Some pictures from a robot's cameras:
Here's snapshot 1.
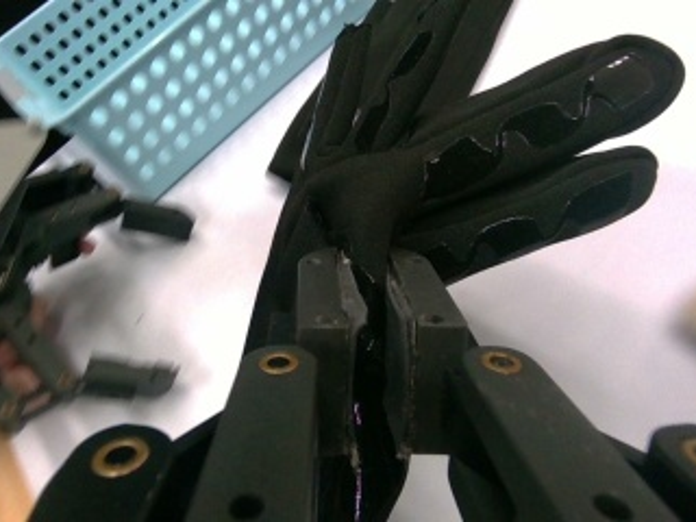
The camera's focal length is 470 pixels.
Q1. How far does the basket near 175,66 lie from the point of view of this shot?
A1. 10.8 in

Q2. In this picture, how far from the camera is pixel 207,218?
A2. 11.4 in

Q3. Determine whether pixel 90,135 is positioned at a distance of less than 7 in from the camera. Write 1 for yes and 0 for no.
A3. 0

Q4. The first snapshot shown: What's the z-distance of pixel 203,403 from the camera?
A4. 8.7 in

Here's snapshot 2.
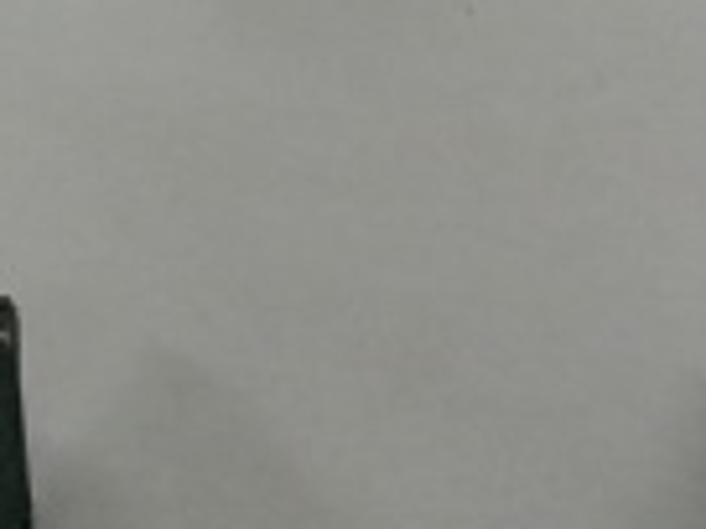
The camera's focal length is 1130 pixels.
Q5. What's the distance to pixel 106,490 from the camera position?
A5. 4.3 in

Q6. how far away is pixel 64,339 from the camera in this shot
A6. 4.6 in

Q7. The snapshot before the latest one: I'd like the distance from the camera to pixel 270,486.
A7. 1.8 in

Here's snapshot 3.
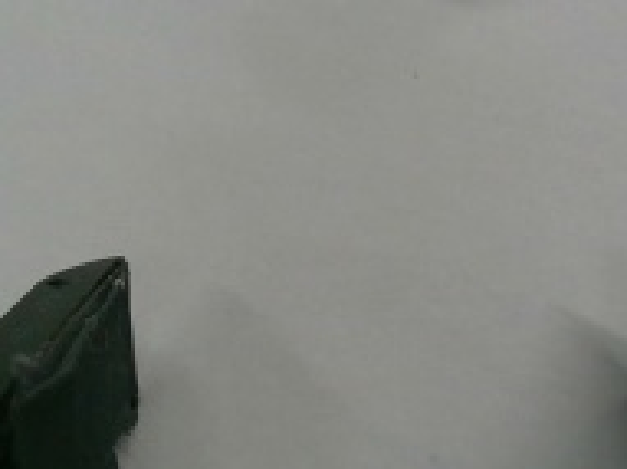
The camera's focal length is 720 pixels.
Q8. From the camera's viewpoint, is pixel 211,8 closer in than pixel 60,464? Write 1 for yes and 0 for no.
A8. 0

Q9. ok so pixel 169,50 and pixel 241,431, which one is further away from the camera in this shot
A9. pixel 169,50

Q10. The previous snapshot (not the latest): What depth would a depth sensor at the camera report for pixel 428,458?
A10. 4.4 in

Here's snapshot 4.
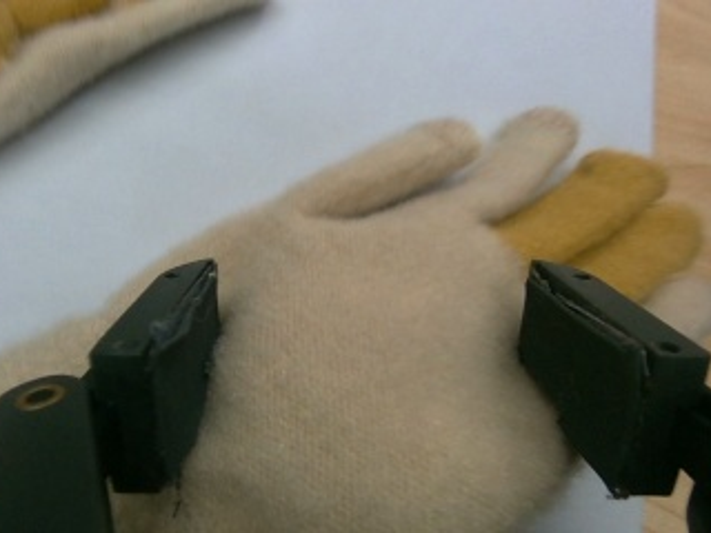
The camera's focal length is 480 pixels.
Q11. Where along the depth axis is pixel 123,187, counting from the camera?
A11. 5.3 in

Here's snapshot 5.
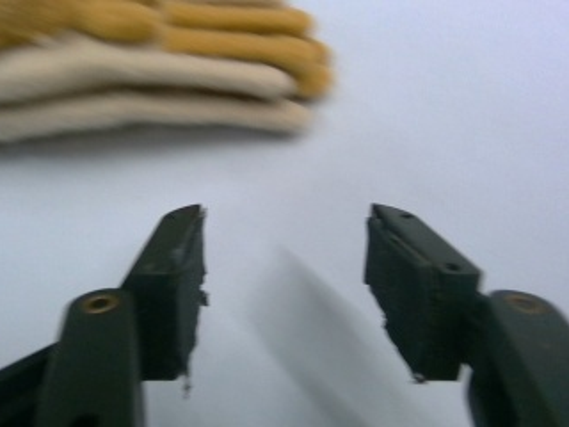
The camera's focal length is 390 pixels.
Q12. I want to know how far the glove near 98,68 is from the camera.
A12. 6.0 in

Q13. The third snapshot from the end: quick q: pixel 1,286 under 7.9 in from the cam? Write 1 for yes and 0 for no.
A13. 1

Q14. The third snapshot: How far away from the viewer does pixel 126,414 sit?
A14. 4.0 in

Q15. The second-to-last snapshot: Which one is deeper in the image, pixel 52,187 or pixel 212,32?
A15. pixel 212,32

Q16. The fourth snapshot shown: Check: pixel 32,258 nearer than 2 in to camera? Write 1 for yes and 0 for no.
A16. 0

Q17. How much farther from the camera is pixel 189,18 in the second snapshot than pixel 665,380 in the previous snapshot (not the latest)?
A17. 2.8 in

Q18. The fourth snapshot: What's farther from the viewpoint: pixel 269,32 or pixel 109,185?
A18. pixel 269,32

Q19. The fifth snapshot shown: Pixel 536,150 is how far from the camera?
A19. 7.5 in

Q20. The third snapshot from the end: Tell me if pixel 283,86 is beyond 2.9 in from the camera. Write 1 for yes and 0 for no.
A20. 1

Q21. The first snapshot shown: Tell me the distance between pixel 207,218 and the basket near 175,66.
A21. 3.6 in

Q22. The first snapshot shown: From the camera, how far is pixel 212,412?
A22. 8.6 in

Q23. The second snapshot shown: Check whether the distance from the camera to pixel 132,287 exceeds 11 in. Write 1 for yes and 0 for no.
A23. 0

